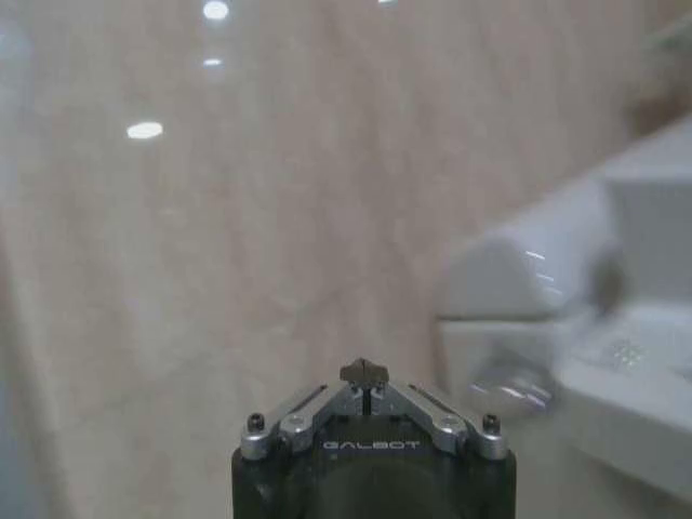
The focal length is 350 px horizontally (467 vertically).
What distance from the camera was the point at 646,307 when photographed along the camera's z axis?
257mm

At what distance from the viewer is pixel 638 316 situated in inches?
10.19
